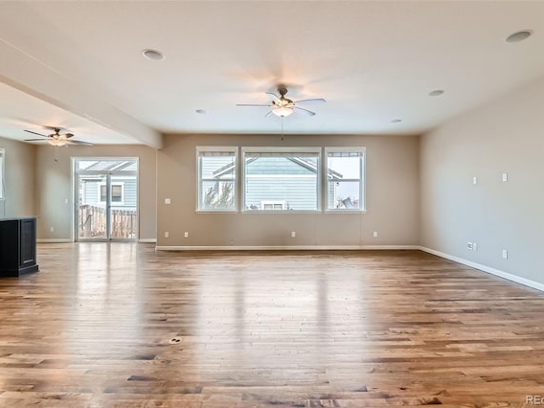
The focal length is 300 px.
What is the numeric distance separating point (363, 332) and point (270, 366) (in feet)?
3.05

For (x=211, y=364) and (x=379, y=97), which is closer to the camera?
(x=211, y=364)

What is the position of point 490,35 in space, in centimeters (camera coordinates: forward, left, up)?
(278, -210, 161)

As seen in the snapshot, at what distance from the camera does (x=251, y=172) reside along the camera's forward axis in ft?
23.8

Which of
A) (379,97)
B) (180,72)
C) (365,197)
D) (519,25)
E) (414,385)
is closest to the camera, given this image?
(414,385)

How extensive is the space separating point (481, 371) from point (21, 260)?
19.4 ft

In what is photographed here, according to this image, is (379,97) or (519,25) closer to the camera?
(519,25)

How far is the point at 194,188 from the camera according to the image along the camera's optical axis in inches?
285

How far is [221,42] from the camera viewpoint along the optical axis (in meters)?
3.00

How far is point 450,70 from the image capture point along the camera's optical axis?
3552 mm

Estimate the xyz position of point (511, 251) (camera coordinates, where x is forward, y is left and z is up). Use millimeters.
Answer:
(4230, -3503, -691)

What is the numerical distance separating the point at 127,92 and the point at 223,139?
9.63ft

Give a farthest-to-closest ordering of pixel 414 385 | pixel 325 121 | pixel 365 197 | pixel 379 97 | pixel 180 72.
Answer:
pixel 365 197, pixel 325 121, pixel 379 97, pixel 180 72, pixel 414 385

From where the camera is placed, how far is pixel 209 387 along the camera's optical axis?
71.6 inches

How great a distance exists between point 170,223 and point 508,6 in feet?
22.5

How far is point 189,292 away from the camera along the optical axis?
375 centimetres

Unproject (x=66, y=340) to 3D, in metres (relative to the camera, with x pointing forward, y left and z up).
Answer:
(2.48, 1.67, -1.11)

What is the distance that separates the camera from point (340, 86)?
4.11 m

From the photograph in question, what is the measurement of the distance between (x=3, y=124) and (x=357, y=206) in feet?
26.0

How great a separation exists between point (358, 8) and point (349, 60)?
0.95 meters

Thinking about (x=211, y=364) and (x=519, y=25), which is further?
(x=519, y=25)

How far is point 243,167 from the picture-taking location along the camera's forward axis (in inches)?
284

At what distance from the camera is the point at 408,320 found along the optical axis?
2779 millimetres
